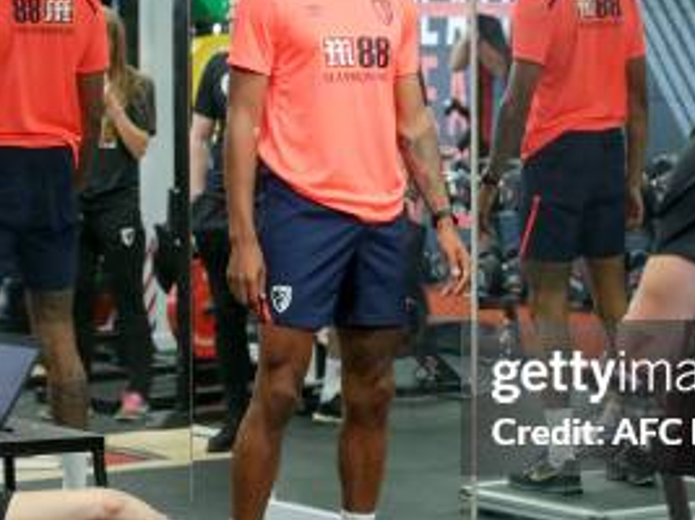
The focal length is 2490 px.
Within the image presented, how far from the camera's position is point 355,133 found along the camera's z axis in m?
6.17

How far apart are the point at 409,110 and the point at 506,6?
622 mm

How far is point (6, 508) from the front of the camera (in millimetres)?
4422

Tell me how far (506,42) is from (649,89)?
415 millimetres

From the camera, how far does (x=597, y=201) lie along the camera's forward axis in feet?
21.9

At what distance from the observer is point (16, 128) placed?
6.54 metres

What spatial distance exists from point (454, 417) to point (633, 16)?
124cm

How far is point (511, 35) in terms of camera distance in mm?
6774

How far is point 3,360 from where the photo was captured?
19.3ft

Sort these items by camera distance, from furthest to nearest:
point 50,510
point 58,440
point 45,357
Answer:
point 45,357 > point 58,440 > point 50,510

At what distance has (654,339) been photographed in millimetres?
3692

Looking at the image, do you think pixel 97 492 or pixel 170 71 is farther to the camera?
pixel 170 71

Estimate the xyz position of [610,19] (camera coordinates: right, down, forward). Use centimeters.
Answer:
(71, -65, 669)

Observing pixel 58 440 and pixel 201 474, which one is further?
pixel 201 474

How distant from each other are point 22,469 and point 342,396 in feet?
3.09

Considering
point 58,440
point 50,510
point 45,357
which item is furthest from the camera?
point 45,357

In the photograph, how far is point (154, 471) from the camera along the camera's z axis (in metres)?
6.75

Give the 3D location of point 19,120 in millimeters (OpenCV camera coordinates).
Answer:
(-863, -367, 6548)

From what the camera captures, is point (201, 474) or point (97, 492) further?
point (201, 474)

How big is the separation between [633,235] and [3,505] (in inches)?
107

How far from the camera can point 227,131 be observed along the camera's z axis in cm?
612

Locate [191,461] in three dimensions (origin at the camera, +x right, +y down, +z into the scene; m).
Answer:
(-0.42, 0.55, 6.75)

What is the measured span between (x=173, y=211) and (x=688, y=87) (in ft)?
4.68
